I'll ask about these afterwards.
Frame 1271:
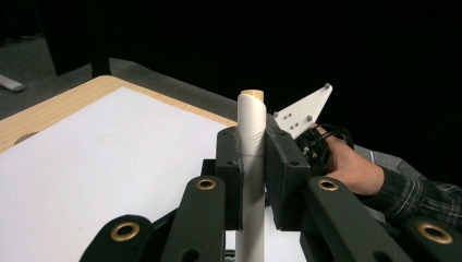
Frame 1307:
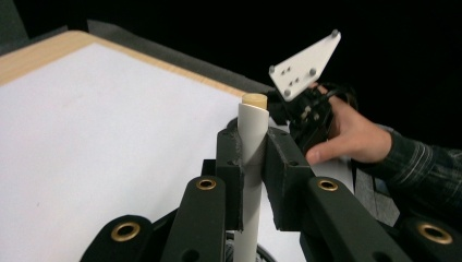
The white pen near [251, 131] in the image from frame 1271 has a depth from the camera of 3.9 inches.
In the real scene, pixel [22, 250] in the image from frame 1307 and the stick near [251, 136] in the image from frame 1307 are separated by 9.2 inches, point to point.
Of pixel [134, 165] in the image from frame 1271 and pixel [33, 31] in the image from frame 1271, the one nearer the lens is pixel [134, 165] in the image from frame 1271.
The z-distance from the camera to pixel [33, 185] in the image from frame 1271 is 11.9 inches.
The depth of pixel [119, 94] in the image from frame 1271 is 19.4 inches.
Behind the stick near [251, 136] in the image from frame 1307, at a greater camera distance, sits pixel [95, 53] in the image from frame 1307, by 12.8 inches.
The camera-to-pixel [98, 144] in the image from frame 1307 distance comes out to 11.5 inches.
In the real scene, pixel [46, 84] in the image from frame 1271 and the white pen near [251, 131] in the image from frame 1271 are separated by 83.1 inches, point to point.
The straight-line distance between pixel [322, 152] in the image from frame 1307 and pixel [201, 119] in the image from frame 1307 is 7.2 inches.
